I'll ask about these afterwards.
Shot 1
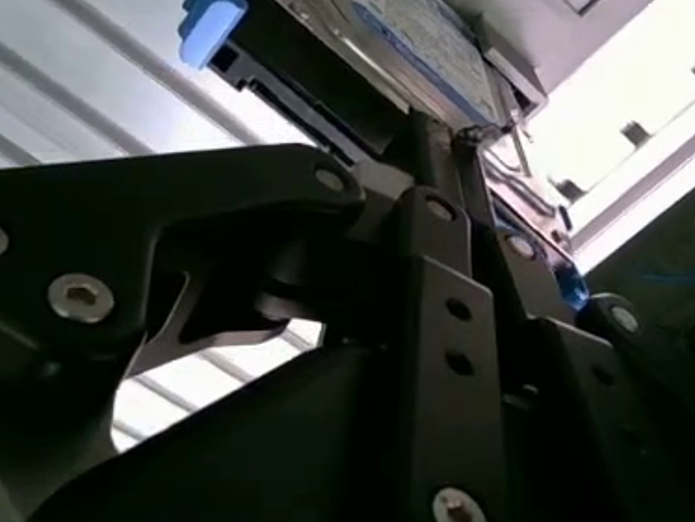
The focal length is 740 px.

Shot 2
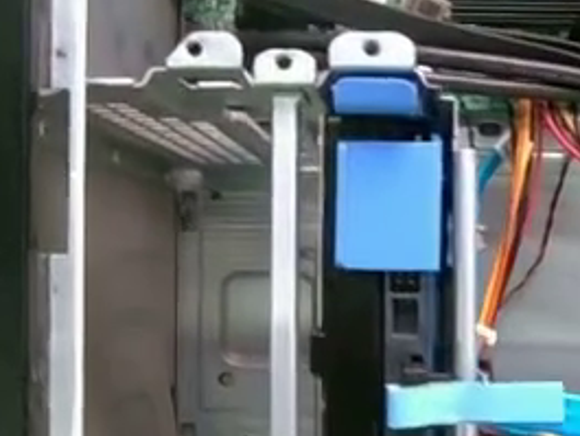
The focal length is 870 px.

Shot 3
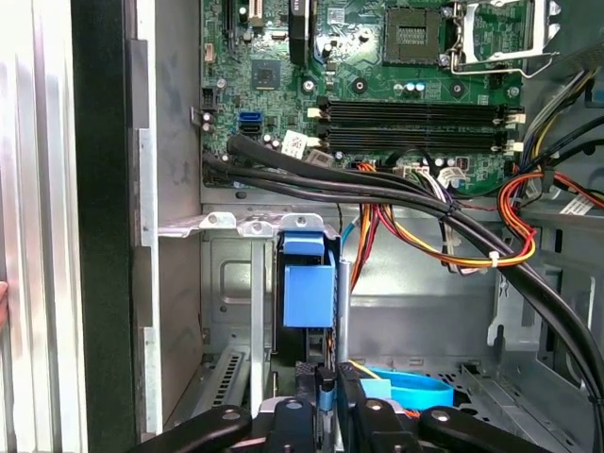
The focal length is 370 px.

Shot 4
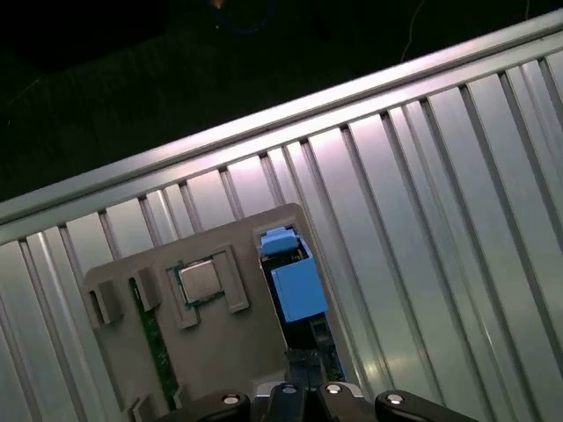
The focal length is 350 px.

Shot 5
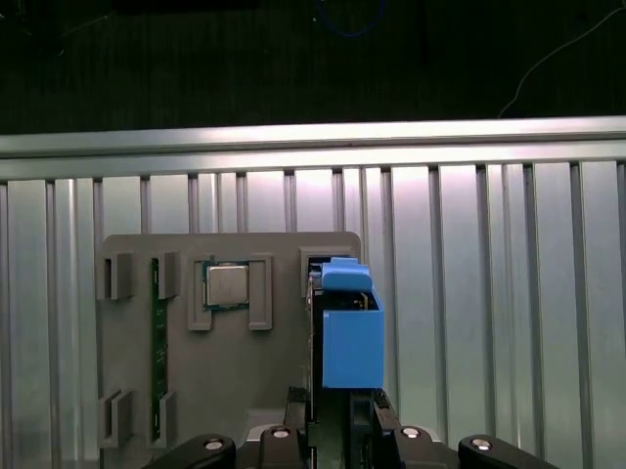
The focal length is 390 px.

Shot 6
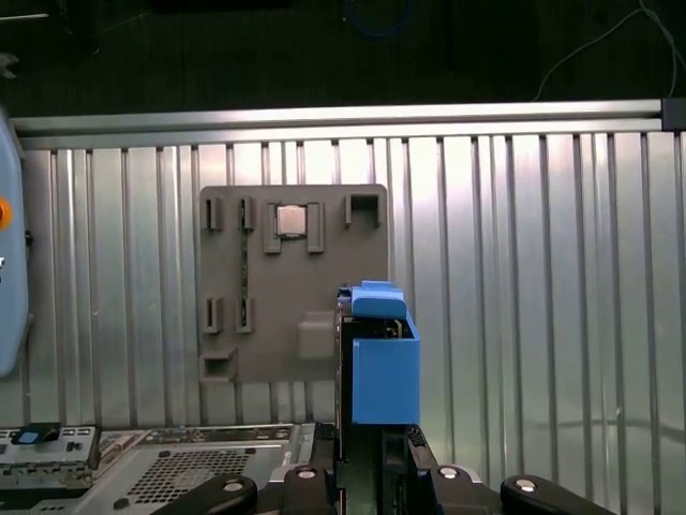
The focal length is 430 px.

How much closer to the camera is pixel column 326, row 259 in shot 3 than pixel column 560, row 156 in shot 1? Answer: 17.2 cm
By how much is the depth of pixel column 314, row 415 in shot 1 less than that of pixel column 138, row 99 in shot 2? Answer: 12.0 cm
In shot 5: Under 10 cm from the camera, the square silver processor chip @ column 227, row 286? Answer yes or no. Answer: No
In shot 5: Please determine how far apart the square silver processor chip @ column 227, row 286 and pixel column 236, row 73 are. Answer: ~100.4 cm
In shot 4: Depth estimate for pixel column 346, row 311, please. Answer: ~32.1 cm
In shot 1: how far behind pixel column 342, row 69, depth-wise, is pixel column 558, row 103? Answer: ~16.3 cm
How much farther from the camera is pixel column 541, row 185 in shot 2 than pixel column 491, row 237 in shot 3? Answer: 10.5 cm
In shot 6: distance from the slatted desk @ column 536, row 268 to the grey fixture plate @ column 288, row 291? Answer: ~28.1 cm
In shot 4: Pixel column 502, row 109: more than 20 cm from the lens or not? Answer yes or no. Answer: Yes
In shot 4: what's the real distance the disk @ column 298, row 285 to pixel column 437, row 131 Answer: ~24.2 cm
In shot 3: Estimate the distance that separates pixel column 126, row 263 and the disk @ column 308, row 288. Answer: ~7.0 cm
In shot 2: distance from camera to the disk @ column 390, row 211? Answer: ~17.5 cm
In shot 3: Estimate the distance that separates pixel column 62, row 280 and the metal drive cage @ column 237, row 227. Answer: ~24.6 cm
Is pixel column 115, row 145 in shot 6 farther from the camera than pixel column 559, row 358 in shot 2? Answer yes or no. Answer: Yes
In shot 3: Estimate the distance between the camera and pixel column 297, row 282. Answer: ~15.4 cm
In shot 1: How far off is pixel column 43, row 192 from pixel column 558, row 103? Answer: ~27.6 cm
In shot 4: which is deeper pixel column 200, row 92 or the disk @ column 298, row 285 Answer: Pixel column 200, row 92
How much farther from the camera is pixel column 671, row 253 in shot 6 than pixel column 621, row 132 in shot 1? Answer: 15.7 cm
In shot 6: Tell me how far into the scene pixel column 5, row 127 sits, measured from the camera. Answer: ~42.9 cm
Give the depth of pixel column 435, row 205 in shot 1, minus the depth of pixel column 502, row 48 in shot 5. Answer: -103.4 cm
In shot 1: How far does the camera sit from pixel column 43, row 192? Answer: ~8.4 cm
